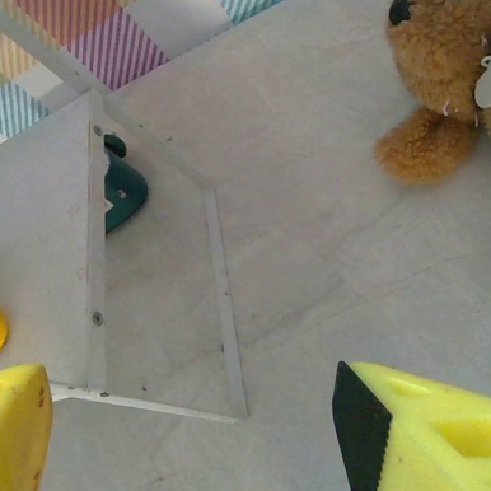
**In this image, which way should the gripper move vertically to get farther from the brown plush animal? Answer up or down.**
down

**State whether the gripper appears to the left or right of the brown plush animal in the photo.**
left

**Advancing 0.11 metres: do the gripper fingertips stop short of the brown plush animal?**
yes

